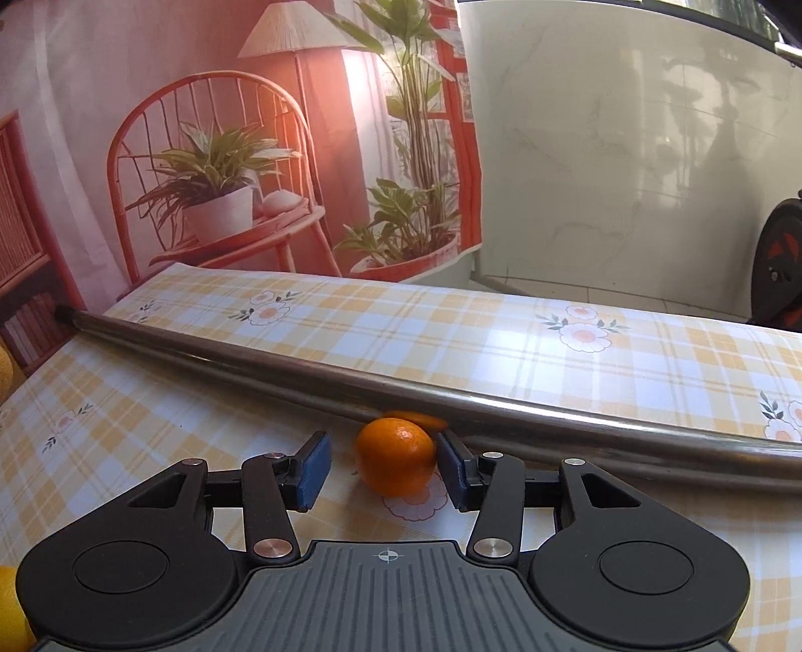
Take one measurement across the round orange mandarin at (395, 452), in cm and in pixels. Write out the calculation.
Actual span: about 3.6 cm
Opposite edges: (394, 498), (396, 417)
Span in pixels = sqrt((396 - 394)^2 + (498 - 417)^2) = 81 px
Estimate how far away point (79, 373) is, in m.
0.309
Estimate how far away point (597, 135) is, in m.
0.844
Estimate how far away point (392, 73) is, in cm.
68.1
